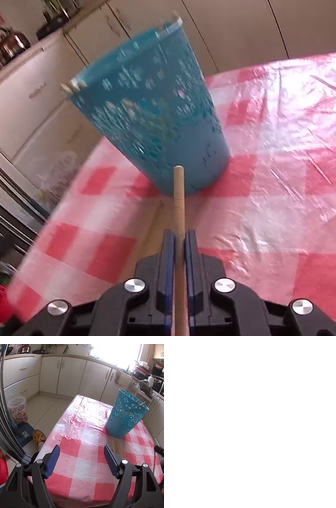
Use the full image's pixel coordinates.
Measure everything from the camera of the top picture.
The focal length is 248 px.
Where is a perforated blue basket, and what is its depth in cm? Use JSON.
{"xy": [152, 117], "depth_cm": 19.7}
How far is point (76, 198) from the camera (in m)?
0.38
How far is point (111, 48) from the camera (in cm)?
125.2
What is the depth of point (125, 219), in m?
0.29
